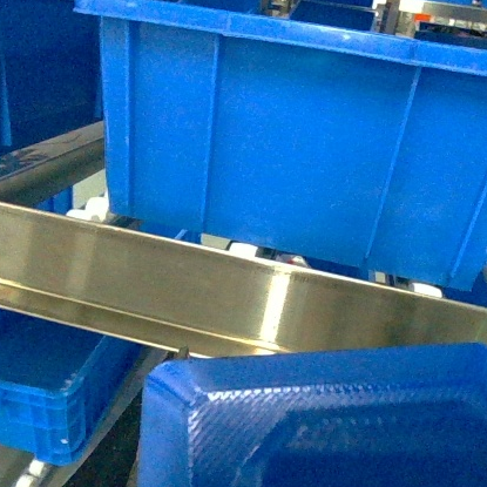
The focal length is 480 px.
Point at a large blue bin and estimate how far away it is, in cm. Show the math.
Position in the image: (384, 188)
Opposite edges: (302, 253), (338, 30)
Apparent size = √((338 - 302)² + (253 - 30)²) = 226 px
True size ≈ 16.3 cm
Distance from the camera = focal length · true size / apparent size = 480 · 16.3 / 226 = 34.6 cm
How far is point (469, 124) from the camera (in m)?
0.310
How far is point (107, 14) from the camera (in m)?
0.322
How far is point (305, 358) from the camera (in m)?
0.082
